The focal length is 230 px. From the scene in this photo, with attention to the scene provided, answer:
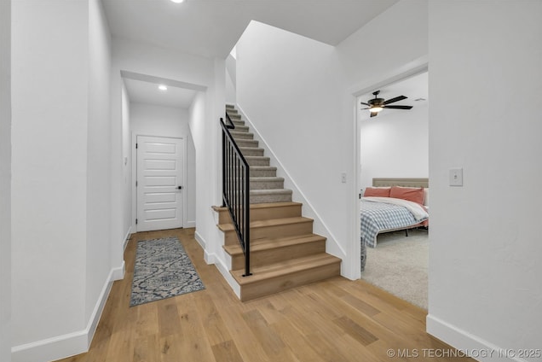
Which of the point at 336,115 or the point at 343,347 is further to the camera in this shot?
the point at 336,115

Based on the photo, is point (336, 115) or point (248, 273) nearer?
point (248, 273)

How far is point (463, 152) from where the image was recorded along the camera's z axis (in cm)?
146

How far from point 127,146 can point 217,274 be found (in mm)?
2890

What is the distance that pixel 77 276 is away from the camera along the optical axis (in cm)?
146

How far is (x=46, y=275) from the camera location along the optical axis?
4.58ft

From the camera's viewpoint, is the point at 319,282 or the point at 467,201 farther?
the point at 319,282

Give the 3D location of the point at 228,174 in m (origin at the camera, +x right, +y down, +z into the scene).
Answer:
(-0.50, -0.08, 2.76)

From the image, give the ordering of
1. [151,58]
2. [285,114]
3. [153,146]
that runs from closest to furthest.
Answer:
1. [151,58]
2. [285,114]
3. [153,146]

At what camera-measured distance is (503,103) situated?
1292mm

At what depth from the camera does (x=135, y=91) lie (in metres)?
3.99

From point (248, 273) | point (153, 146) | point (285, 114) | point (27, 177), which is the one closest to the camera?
point (27, 177)

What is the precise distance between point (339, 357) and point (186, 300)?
1.35 m

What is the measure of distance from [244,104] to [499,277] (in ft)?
15.1

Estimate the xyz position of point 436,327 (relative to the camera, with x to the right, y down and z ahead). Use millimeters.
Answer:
(1129, 996, 1590)

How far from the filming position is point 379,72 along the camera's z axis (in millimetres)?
2114

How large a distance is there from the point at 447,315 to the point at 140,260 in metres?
3.23

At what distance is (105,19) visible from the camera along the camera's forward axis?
6.81ft

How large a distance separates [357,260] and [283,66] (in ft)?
9.62

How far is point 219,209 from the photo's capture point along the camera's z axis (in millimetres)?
2702

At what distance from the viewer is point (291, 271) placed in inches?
89.2

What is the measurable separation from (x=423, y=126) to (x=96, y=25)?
5921 millimetres

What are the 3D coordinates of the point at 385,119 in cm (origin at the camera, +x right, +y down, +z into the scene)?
(296, -157, 603)
